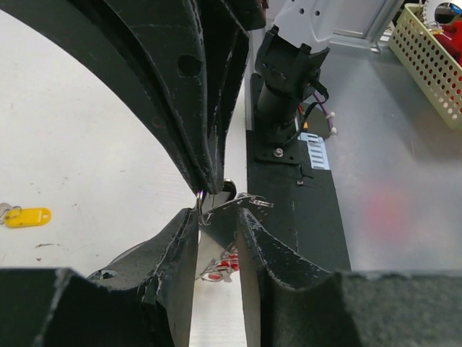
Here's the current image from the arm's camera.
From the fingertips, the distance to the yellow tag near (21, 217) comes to 0.31 m.
